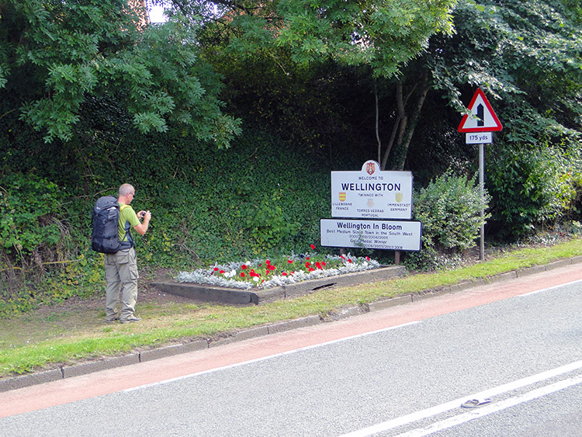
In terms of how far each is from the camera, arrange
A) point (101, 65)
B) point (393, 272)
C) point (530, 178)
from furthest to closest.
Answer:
point (530, 178) > point (393, 272) > point (101, 65)

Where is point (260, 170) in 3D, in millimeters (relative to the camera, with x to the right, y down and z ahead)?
(-701, -1100, 13805)

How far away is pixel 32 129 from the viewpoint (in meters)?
10.4

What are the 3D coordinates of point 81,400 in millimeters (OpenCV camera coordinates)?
(-1928, 1674, 5566)

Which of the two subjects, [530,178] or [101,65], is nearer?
[101,65]

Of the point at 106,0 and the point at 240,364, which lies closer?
the point at 240,364

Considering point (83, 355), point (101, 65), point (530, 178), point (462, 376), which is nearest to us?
point (462, 376)

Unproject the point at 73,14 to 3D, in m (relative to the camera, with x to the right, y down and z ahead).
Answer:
(-2.99, -2.81, 8.30)

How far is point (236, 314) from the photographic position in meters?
8.42

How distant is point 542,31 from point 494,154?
10.2 feet

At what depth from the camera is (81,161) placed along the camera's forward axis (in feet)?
35.9

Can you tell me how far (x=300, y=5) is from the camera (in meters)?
9.99

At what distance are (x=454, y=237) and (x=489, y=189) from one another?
10.5ft

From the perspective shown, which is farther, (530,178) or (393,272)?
(530,178)

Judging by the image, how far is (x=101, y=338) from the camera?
286 inches

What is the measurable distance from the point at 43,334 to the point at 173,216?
443cm

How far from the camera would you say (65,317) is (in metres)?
9.04

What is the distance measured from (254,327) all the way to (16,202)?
15.4 ft

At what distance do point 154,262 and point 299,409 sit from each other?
7097mm

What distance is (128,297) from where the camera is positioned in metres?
8.44

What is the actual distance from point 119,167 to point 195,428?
7836 millimetres

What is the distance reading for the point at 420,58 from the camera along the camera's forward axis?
13.5 meters

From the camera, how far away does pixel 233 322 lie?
7.90 metres
